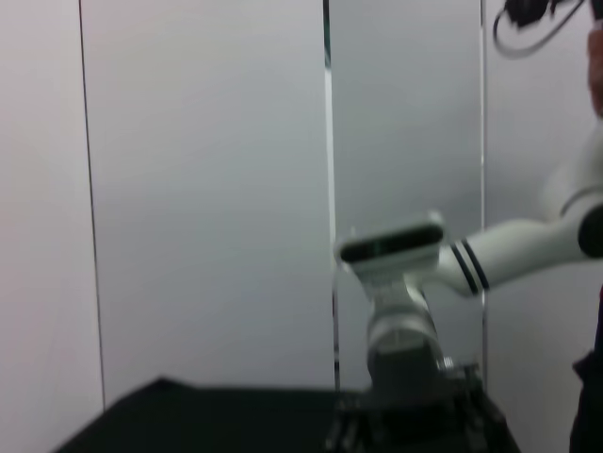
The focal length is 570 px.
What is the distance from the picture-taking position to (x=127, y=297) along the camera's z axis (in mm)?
936

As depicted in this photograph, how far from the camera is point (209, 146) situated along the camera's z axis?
36.23 inches

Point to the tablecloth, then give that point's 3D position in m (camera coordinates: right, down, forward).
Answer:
(189, 415), at (-0.155, 0.272, 0.846)

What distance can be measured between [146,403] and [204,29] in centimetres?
59.2

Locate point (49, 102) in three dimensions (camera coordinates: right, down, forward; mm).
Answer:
(-350, -182, 825)

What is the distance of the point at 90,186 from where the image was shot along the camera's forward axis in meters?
0.923

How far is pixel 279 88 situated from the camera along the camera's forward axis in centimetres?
91.5

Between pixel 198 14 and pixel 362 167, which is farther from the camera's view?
pixel 362 167

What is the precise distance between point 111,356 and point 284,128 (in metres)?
0.465

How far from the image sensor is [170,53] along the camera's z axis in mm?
913

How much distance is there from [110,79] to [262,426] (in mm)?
579

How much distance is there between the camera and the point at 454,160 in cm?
145.0

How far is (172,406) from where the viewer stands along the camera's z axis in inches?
34.74

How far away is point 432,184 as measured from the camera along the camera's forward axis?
1459 millimetres

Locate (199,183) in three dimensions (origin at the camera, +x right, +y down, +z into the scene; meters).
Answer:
(-0.155, -0.075, 0.924)

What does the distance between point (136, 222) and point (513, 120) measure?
970mm

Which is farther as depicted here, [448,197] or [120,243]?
[448,197]
